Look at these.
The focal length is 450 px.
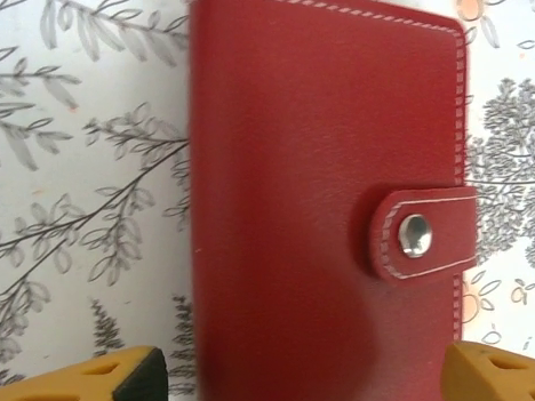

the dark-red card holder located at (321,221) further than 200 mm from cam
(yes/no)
no
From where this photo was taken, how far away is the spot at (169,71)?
104 mm
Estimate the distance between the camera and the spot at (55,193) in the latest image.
97 mm
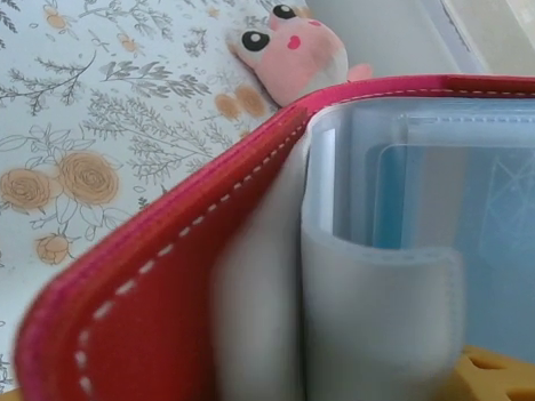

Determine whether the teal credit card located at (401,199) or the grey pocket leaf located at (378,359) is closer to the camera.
the grey pocket leaf
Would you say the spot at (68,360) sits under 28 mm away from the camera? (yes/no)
no
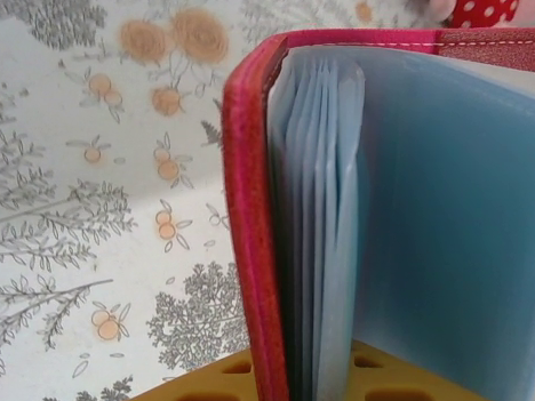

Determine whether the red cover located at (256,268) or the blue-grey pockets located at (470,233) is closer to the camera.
the red cover
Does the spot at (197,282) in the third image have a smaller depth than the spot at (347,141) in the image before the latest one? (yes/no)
no
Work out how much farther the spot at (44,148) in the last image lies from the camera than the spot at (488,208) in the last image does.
160 mm
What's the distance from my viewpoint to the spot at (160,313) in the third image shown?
254 mm
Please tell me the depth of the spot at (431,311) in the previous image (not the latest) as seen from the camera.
62 mm
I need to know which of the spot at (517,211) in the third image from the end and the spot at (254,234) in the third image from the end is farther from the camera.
the spot at (517,211) in the third image from the end
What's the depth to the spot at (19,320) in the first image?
97 mm
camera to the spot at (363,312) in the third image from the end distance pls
102 mm
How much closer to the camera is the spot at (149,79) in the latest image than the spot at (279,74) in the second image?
191 mm
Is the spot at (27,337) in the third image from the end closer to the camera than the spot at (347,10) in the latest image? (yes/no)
yes
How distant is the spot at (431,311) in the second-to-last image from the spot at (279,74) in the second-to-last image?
433 mm
